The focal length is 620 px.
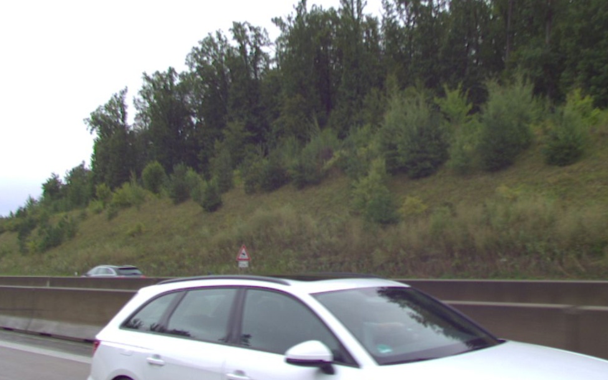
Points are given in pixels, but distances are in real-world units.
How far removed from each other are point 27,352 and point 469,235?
83.2 feet

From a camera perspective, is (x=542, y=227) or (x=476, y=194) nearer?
(x=542, y=227)

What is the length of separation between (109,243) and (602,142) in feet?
165

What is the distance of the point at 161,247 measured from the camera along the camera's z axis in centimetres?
5494

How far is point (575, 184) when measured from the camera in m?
34.6

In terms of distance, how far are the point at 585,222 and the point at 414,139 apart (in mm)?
17124

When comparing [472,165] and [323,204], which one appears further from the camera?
[323,204]

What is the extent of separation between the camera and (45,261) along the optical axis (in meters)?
75.6

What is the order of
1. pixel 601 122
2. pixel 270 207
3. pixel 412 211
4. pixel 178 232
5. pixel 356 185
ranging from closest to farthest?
pixel 412 211 → pixel 356 185 → pixel 601 122 → pixel 270 207 → pixel 178 232

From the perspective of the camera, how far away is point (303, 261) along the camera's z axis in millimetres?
40840

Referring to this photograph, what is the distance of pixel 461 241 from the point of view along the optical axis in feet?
108

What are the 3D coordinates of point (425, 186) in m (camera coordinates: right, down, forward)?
(8.49, -0.20, 43.32)

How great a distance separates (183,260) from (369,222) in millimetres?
19082

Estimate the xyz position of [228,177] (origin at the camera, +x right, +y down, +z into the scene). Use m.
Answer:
(-7.72, -1.17, 65.02)

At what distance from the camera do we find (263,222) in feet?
157

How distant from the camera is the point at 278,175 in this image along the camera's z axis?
190 feet

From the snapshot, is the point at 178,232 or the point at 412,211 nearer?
the point at 412,211

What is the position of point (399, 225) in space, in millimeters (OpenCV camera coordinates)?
(6140, 2217, 39682)

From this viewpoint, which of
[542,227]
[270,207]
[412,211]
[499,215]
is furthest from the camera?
[270,207]

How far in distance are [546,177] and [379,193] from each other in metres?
11.2

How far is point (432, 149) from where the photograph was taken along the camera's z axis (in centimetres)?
4401

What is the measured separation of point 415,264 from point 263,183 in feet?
86.2

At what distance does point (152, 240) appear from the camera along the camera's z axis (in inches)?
2429
